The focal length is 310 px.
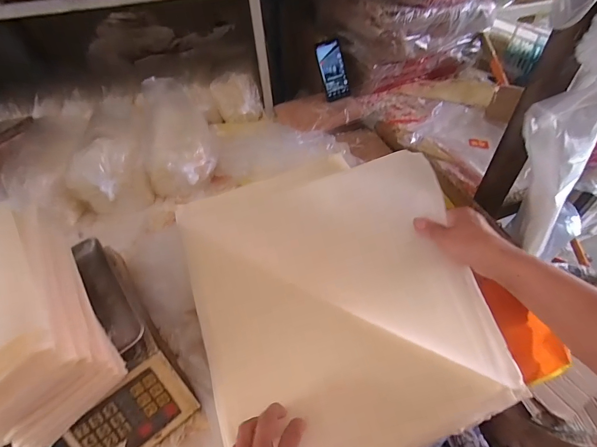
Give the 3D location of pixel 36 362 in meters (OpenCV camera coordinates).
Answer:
(-0.245, 0.130, 0.293)

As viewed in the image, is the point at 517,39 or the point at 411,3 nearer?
the point at 411,3

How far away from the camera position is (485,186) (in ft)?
1.885

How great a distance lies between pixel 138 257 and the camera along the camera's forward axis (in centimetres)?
61.6

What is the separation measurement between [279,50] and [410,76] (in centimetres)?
51.9

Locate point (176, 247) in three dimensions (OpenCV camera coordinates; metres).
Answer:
(-0.241, 0.048, 0.617)

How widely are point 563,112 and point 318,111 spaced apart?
23.23 inches

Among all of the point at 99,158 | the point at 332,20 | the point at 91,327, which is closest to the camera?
the point at 91,327

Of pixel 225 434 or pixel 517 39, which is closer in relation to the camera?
pixel 225 434

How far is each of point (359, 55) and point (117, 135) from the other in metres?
0.649

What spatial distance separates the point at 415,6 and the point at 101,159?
2.627 ft

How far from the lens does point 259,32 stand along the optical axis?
0.765m

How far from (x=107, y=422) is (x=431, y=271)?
1.485 ft

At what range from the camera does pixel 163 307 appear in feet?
1.774

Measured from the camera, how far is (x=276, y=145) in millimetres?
761

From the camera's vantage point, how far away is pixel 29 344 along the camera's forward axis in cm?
28.3

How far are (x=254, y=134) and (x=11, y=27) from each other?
0.821 m

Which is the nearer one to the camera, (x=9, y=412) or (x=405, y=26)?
(x=9, y=412)

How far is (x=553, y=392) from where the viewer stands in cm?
73.9

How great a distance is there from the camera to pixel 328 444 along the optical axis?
0.355m

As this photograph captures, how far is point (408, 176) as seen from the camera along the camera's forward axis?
0.429 m

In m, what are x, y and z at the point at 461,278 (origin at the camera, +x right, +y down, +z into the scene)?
(0.207, 0.070, 0.398)

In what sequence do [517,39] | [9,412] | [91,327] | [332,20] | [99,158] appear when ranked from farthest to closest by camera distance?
[517,39]
[332,20]
[99,158]
[91,327]
[9,412]
